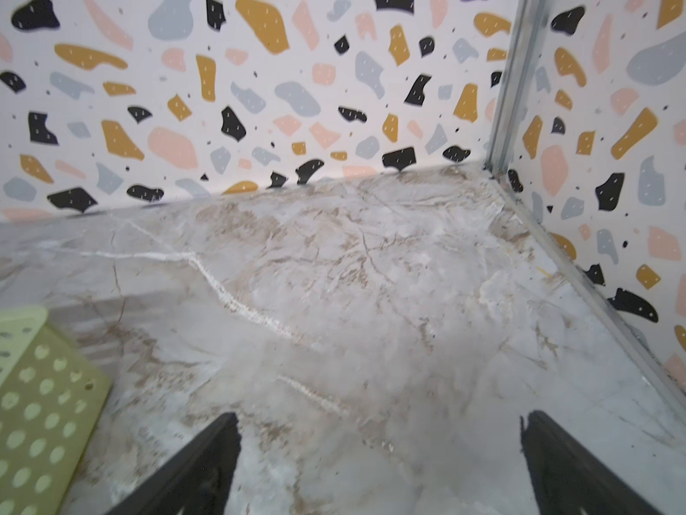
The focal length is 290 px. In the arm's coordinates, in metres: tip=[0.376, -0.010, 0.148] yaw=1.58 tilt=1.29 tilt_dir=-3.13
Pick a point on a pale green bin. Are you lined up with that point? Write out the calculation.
Pale green bin: at (38, 389)
Where the gripper would land if it went straight down: (387, 511)
Offset right in the image ≈ -0.217 m
Offset up in the image ≈ 0.051 m
Image right, in the arm's axes = (cos(yaw), sin(yaw)) = (cos(1.58), sin(1.58)) = (-0.009, 1.000)
Image up, in the arm's axes = (-sin(yaw), cos(yaw)) = (-1.000, -0.009)
Move = offset right × image right + offset up × image up = -0.217 × (-0.009, 1.000) + 0.051 × (-1.000, -0.009) = (-0.049, -0.217) m
Target = tip + move = (0.376, -0.010) + (-0.049, -0.217) = (0.327, -0.227) m
Distance to move = √((-0.049)² + (-0.217)²) = 0.222 m
Lined up (within 0.02 m)? 0.222 ≥ 0.02, so no
